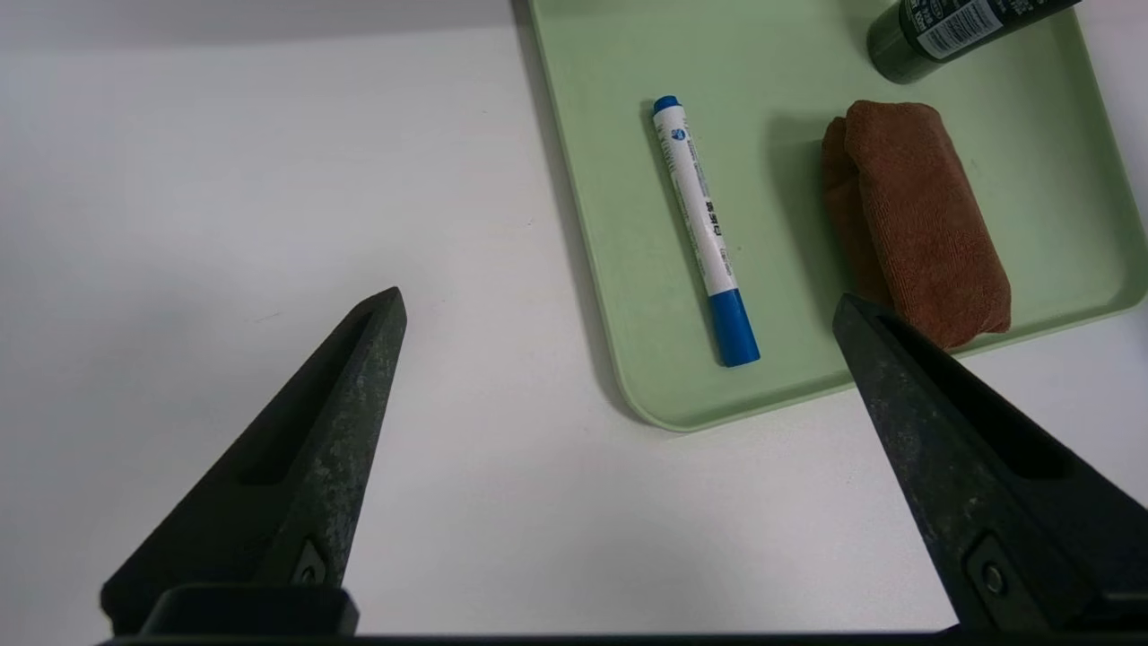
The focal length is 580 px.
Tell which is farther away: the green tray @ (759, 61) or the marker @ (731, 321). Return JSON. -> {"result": "green tray"}
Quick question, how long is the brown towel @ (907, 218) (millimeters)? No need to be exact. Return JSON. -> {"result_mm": 132}
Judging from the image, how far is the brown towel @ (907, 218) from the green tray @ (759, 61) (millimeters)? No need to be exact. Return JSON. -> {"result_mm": 128}
